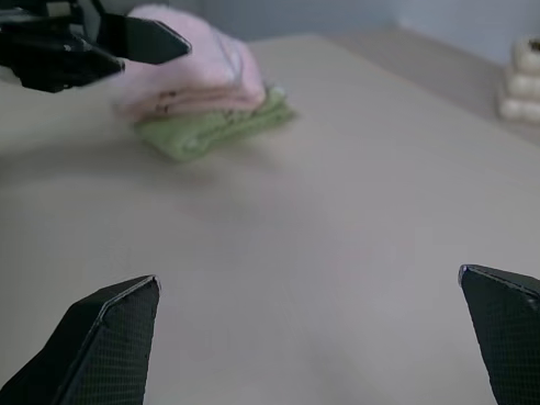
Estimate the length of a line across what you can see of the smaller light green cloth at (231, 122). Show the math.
Physical size ≈ 16.2 cm
Endpoints: (150, 145), (289, 107)
Size in pixels = sqrt((289 - 150)^2 + (145 - 107)^2) = 144 px
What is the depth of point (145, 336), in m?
0.088
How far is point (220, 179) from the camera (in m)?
0.412
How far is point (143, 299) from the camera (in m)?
0.087
